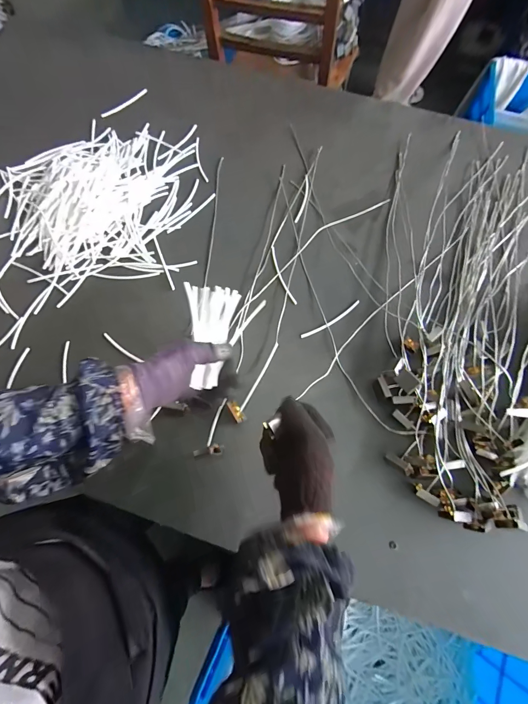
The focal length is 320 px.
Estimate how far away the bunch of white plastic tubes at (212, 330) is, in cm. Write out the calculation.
Edges: (204, 287), (211, 389)
Physical size ~ 13.4 cm
Size in the image = sqrt((211 - 204)**2 + (389 - 287)**2) = 102 px
Depth = focal length * physical size / size in the image = 320 * 13.4 / 102 = 42.0 cm
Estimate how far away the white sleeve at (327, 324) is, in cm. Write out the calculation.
Edges: (301, 338), (359, 303)
Physical size ~ 11.8 cm
Size in the image = sqrt((359 - 301)**2 + (338 - 303)**2) = 68 px
Depth = focal length * physical size / size in the image = 320 * 11.8 / 68 = 55.5 cm
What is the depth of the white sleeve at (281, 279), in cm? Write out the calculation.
Edges: (270, 246), (295, 305)
Physical size ~ 11.8 cm
Size in the image = sqrt((295 - 270)**2 + (305 - 246)**2) = 64 px
Depth = focal length * physical size / size in the image = 320 * 11.8 / 64 = 59.0 cm
